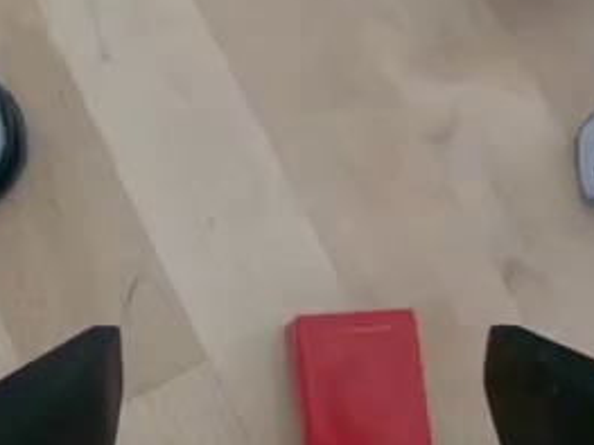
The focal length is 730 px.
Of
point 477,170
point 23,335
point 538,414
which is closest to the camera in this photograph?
point 538,414

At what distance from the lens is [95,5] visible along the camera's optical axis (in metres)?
0.229

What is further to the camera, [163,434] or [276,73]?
[276,73]

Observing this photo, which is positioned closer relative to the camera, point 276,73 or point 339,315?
point 339,315

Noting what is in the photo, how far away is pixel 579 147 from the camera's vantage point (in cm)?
24.7

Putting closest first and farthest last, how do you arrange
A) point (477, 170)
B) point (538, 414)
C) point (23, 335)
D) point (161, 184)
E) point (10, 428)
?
1. point (10, 428)
2. point (538, 414)
3. point (23, 335)
4. point (161, 184)
5. point (477, 170)

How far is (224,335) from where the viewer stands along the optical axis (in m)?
0.208

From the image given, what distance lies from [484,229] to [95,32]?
0.446 feet

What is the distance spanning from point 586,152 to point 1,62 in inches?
7.30

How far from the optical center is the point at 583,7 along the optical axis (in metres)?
0.267

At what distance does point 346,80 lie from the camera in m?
0.239

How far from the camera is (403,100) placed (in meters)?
0.241

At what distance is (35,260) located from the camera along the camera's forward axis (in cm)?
20.2

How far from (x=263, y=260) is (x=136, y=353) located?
4.5cm

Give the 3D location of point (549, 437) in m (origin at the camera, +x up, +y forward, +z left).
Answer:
(-0.026, 0.091, -0.030)

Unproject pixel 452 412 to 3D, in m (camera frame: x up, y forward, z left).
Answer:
(-0.055, 0.215, -0.044)

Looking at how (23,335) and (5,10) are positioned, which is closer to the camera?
(23,335)

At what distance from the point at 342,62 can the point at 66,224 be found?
0.335 feet

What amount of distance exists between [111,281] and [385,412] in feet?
0.273

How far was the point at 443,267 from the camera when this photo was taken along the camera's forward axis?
0.228 meters

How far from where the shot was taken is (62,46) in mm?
223

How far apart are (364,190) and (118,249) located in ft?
0.253

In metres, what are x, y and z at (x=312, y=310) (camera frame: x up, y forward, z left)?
(-0.026, 0.215, -0.004)
